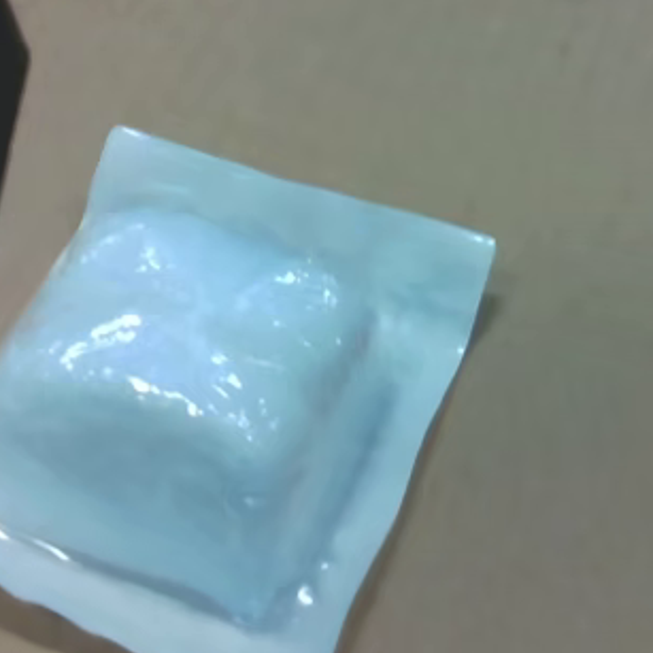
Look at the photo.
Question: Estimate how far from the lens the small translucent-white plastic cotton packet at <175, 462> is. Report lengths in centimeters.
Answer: Somewhere near 18.2 cm.

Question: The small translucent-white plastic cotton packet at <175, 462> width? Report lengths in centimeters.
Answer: 6.4 cm or so.

